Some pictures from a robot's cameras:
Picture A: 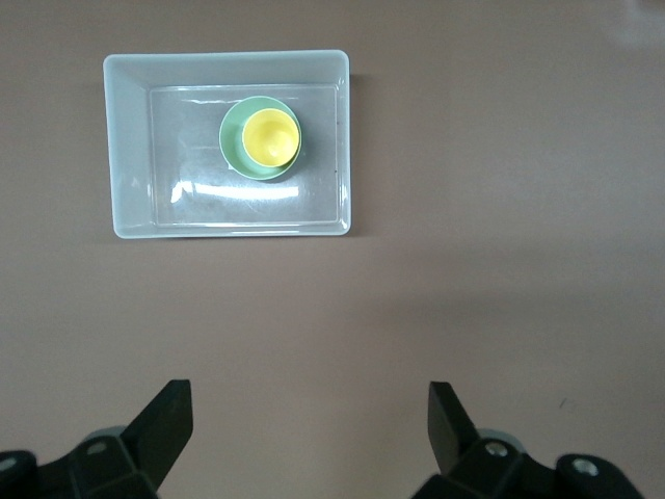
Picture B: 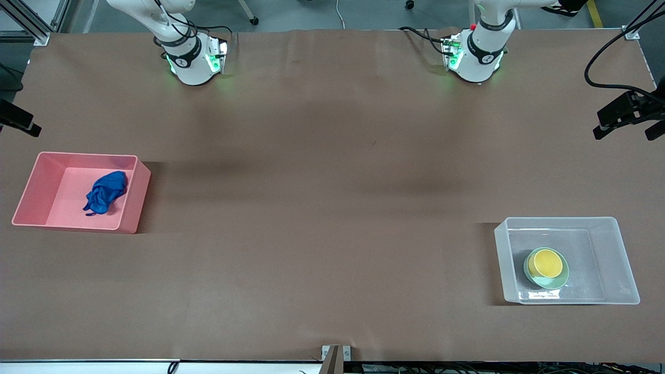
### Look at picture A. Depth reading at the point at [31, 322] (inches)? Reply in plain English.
I'd estimate 25.7 inches.

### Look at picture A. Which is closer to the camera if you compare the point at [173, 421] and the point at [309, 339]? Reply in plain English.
Should be the point at [173, 421].

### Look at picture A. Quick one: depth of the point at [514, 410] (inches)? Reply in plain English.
It's about 26.4 inches away.

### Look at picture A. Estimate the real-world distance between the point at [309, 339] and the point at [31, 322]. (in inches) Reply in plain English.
That's roughly 17.9 inches.

